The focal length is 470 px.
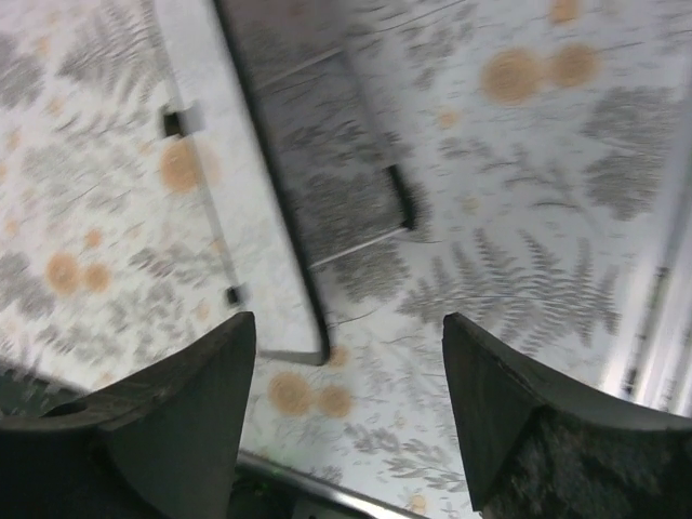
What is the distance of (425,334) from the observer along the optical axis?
0.362m

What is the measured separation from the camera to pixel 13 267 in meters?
0.476

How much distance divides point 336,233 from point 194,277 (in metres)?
0.138

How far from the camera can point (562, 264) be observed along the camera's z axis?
331 mm

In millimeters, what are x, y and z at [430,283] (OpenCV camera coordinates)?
(65, 19, 358)

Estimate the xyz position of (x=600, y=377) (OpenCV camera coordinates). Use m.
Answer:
(0.182, 0.085, 0.329)

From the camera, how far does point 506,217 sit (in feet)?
1.115

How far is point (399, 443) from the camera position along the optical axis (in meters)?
0.373

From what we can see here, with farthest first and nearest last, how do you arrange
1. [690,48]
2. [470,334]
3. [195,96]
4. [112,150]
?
1. [112,150]
2. [195,96]
3. [690,48]
4. [470,334]

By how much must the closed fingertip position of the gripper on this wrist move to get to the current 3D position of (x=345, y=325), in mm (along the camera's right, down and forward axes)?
(-1, 35, 231)

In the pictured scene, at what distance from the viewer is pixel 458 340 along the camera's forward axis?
0.125m

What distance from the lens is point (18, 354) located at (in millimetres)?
482

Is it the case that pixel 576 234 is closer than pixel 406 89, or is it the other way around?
pixel 576 234

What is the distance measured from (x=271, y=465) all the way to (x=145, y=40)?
38.9cm

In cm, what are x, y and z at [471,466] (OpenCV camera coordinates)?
(3.0, 5.0, 11.2)

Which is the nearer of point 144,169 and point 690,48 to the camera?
point 690,48

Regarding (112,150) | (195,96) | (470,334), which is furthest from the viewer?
(112,150)

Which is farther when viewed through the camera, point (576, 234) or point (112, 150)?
point (112, 150)

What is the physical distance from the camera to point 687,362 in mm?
338

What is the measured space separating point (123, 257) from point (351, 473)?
282 mm

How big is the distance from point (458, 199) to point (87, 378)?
39.1 cm

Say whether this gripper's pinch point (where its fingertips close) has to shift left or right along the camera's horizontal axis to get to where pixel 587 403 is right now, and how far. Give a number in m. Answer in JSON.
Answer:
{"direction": "right", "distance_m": 0.039}

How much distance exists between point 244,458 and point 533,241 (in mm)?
305

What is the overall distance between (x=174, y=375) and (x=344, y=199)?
0.293 meters

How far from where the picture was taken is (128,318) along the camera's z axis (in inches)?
17.32

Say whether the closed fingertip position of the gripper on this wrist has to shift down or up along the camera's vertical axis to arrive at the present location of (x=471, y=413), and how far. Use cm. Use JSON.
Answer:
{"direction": "down", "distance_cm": 1.8}

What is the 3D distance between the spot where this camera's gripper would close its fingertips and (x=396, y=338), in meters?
0.227
